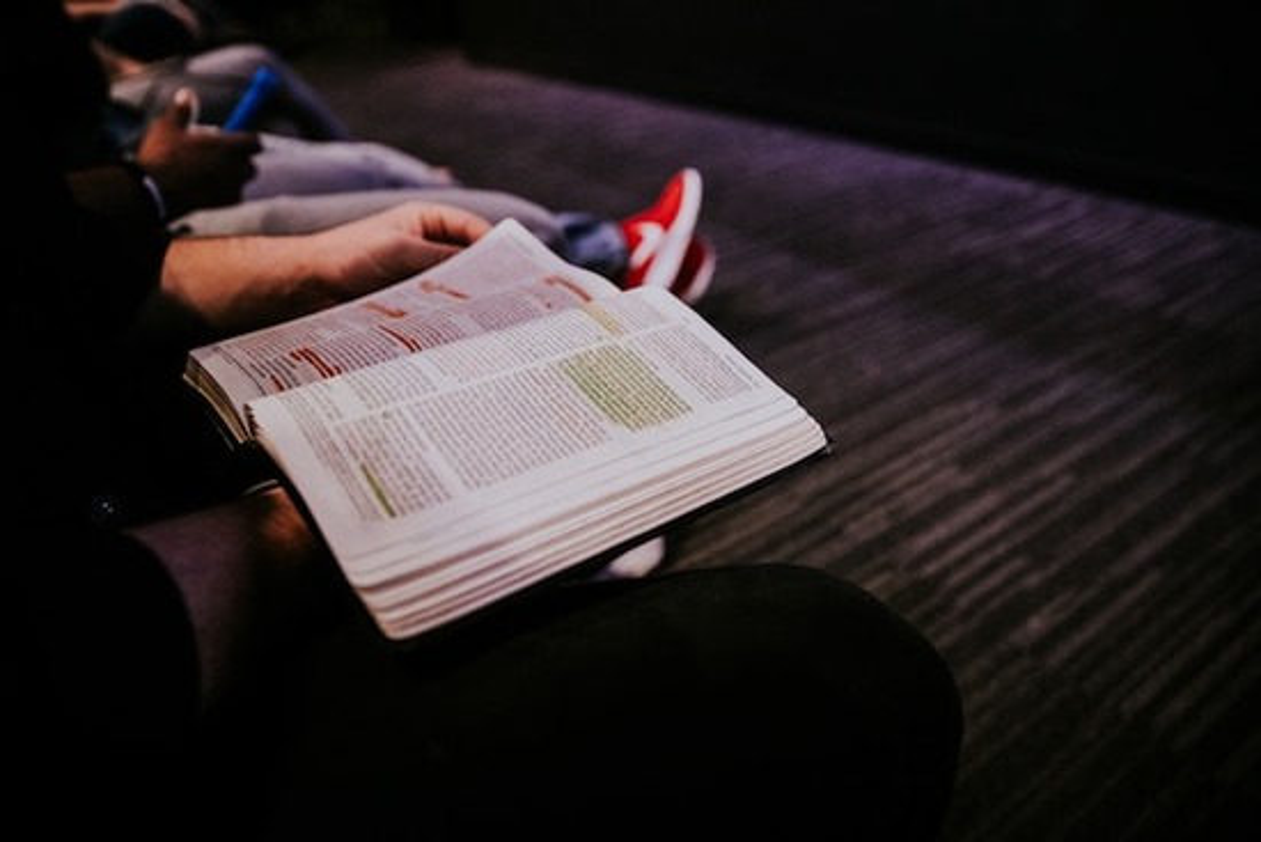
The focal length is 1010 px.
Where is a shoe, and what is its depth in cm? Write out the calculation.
Pixel: (661, 232)
Edges: (631, 287), (693, 170)
Size in pixels = sqrt((693 - 631)^2 + (287 - 170)^2) = 132 px
Real size ≈ 16.7 cm
Distance = focal length * real size / size in pixels = 1010 * 16.7 / 132 = 127.8 cm
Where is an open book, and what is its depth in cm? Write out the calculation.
Pixel: (498, 423)
Edges: (232, 437), (805, 414)
Size in pixels = sqrt((805 - 232)^2 + (437 - 414)^2) = 573 px
Real size ≈ 32.4 cm
Distance = focal length * real size / size in pixels = 1010 * 32.4 / 573 = 57.1 cm
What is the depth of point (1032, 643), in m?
0.910
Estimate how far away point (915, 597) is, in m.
0.972
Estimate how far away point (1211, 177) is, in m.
1.736
